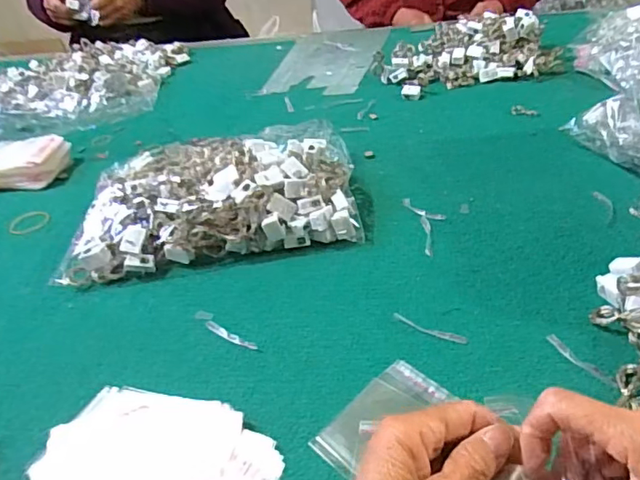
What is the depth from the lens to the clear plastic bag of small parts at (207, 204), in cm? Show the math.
Edge pixels: (51, 282), (365, 231)
True span parallel to the image plane ≈ 35.4 cm
Apparent span = √((365 − 51)² + (282 − 231)²) = 318 px
Focal length ≈ 520 px
Depth = focal length × true span ÷ apparent span = 520 × 35.4 ÷ 318 = 57.9 cm
